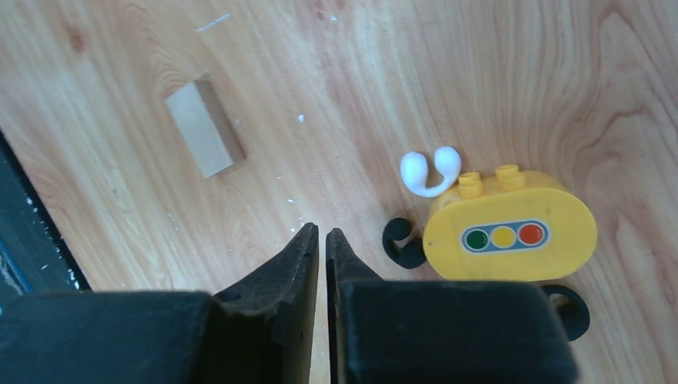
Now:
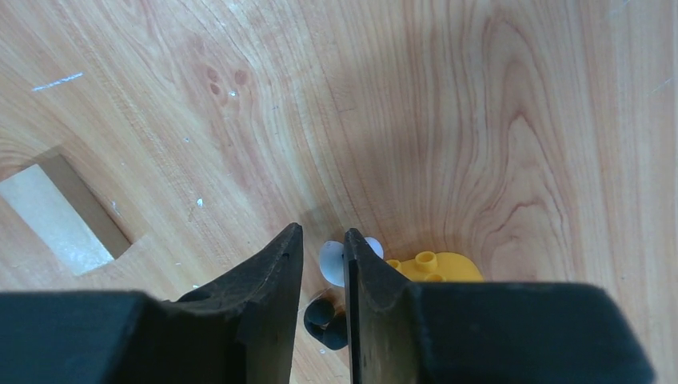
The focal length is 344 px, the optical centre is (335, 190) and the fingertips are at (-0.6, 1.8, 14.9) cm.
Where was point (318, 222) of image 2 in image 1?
[400, 136]
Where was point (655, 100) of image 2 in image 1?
out of view
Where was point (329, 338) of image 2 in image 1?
[406, 255]
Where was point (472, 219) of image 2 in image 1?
[560, 132]
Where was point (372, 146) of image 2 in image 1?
[452, 57]
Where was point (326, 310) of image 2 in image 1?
[404, 225]
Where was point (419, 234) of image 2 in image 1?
[500, 148]
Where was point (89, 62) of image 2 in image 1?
[235, 4]
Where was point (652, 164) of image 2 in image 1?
out of view
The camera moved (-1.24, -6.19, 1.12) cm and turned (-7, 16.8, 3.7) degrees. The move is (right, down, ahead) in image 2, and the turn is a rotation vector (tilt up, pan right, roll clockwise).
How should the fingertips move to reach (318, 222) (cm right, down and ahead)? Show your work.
In image 1: (400, 136)
Lens distortion: small
With the camera's turn undone = (400, 136) rotated by (7, -16.8, -3.7) degrees = (293, 92)
Parallax in y = 92 − 222 = -130 px
Pixels from centre = 92 − 190 = -98 px
Depth = (focal length × move down − pixels from centre × move ahead) / parallax = (344 × (-6.19) − (-98) × 1.12) / (-130) = (-2129.36 − (-109.76)) / (-130) = -2019.6 / (-130) = 15.5 cm
Right of the camera = (x − centre x) × depth / focal length = (318 − 335) × 15.5 / 344 = -0.8 cm
Down from the camera = (y − centre y) × depth / focal length = (222 − 190) × 15.5 / 344 = 1.4 cm
Offset = (right, down, depth) − fingertips = (-0.8, 1.4, 15.5) − (-0.6, 1.8, 14.9) = (-0.2, -0.4, 0.6) cm
Between the fingers? maybe
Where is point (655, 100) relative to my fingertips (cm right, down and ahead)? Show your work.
In image 1: out of view, so can't triangulate
Estimated depth ≈ 13.1 cm
Right of the camera = (x − centre x) × depth / focal length = (655 − 335) × 13.1 / 344 = 12.2 cm
Down from the camera = (y − centre y) × depth / focal length = (100 − 190) × 13.1 / 344 = -3.4 cm
Offset = (right, down, depth) − fingertips = (12.2, -3.4, 13.1) − (-0.6, 1.8, 14.9) = (12.8, -5.2, -1.8) cm
Between the fingers? no
